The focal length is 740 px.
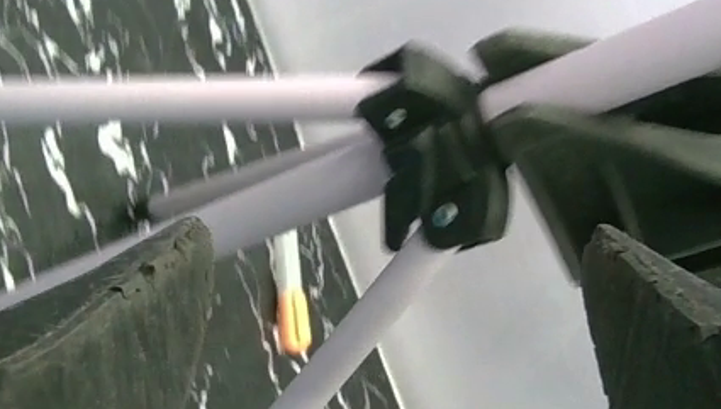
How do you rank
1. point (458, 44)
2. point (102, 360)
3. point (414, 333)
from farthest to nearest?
point (414, 333)
point (458, 44)
point (102, 360)

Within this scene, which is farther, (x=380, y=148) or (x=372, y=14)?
(x=372, y=14)

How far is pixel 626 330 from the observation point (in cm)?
12.1

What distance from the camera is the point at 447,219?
0.679 feet

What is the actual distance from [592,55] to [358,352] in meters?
0.110

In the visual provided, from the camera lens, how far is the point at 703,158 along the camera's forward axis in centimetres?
20.4

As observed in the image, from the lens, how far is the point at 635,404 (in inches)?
4.65

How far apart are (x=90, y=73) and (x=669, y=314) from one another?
0.467 m

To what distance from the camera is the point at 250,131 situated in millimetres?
638

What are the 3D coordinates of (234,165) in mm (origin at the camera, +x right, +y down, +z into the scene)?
(-101, -32, 607)

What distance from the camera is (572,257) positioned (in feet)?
0.758

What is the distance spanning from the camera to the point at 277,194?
23.6 cm

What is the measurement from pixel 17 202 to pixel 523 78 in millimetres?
322

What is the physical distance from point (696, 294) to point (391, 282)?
0.121 meters

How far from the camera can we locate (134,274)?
0.377 ft

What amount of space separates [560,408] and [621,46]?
573 mm

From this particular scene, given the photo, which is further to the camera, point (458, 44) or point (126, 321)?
point (458, 44)

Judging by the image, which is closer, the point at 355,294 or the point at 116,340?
the point at 116,340

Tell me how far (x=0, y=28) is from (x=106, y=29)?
0.088 metres

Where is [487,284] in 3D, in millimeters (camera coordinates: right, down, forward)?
(123, 76, 709)

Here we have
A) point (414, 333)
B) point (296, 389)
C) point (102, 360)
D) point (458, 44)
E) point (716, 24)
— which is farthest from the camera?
point (414, 333)

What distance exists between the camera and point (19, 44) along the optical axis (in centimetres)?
45.2

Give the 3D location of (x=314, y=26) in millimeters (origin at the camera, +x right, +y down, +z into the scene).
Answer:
(-46, -181, 741)
